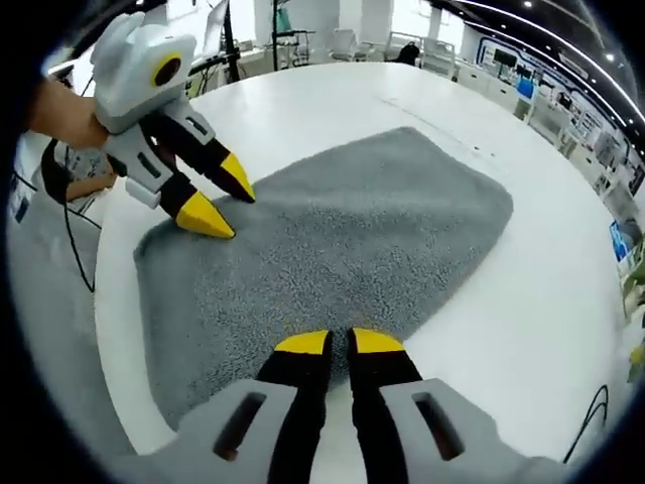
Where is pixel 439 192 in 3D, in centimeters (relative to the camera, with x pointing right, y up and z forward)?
(10.7, 4.3, 19.3)

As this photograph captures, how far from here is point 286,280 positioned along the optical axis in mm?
141

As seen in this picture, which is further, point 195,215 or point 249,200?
point 249,200

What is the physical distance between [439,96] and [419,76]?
27.9 centimetres

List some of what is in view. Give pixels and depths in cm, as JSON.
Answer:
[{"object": "towel", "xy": [334, 242], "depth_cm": 15.9}]

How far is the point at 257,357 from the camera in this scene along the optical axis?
11.1cm

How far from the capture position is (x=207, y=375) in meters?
0.100

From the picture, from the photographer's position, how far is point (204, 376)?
9.9 cm

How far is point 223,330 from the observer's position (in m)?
0.119

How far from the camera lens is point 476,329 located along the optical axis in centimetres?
12.6

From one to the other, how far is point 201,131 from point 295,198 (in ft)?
0.366

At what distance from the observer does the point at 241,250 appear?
0.156 meters

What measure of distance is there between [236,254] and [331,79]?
550 mm

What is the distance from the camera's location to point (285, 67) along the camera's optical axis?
163.6 cm

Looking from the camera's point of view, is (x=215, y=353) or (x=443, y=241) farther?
(x=443, y=241)

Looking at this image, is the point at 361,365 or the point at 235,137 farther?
the point at 235,137

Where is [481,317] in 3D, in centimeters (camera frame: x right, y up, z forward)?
(11.8, -6.6, 13.1)

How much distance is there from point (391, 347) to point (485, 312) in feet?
0.352
